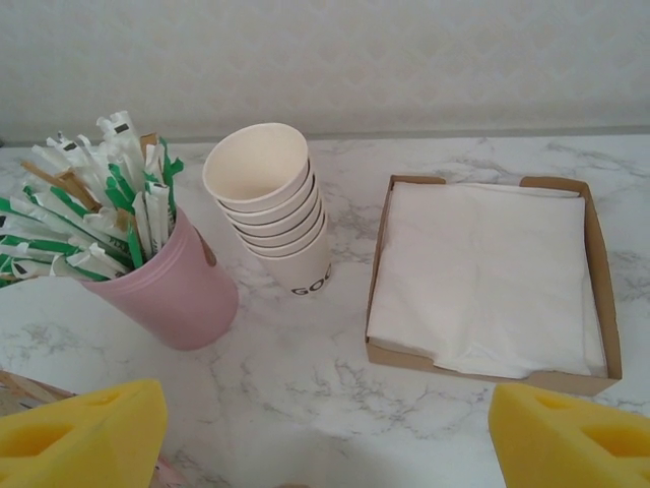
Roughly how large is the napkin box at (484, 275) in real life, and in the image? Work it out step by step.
True span ~ 21.6 cm
Edge pixels: (374, 262), (611, 291)
Span in the image = sqrt((611 - 374)**2 + (291 - 262)**2) = 239 px
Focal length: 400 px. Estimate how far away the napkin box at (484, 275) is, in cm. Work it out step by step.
Depth = focal length * true span / span in the image = 400 * 21.6 / 239 = 36.2 cm
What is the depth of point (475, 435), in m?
0.356
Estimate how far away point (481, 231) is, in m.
0.419
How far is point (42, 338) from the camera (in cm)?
49.3
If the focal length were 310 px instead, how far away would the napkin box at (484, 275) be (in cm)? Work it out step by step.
Depth = focal length * true span / span in the image = 310 * 21.6 / 239 = 28.0 cm
